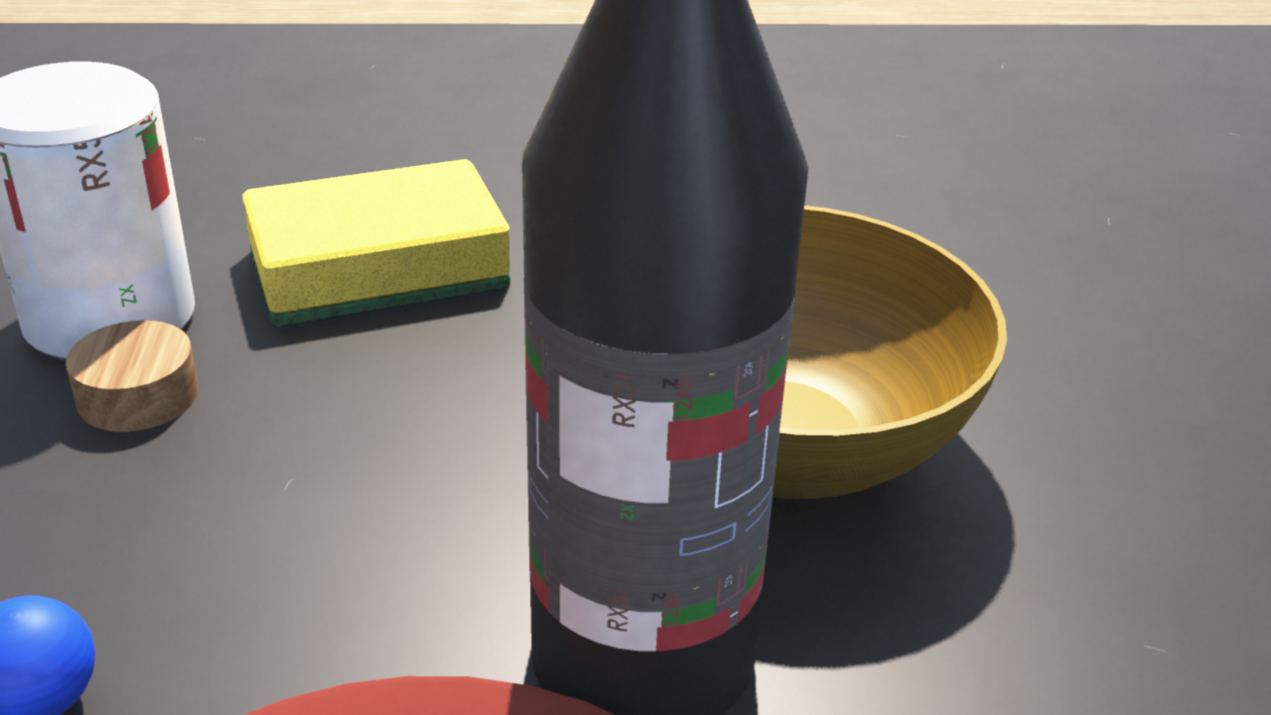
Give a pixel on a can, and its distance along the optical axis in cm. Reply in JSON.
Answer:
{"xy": [87, 205], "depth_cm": 56.2}

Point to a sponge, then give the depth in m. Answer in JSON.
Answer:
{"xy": [375, 241], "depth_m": 0.633}

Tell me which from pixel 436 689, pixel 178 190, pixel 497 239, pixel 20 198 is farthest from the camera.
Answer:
pixel 178 190

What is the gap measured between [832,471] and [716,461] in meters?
0.115

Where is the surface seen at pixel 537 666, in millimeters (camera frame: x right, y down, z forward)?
(-32, 102, 466)

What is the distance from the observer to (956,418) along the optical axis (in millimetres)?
503

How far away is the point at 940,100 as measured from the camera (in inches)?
33.57

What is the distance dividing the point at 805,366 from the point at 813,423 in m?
0.037

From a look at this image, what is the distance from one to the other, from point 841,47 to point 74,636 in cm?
63.7

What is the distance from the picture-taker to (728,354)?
0.369 metres

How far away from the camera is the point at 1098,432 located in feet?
1.931

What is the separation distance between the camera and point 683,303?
14.00 inches

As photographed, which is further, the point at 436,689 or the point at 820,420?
the point at 820,420

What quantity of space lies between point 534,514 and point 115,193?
0.829ft

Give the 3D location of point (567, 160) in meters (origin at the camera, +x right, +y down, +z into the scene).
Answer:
(-0.017, -0.049, 0.350)

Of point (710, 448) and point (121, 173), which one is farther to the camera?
point (121, 173)

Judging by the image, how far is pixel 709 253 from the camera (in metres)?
0.349

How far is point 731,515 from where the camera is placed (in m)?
0.406

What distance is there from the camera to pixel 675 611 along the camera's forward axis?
419 millimetres
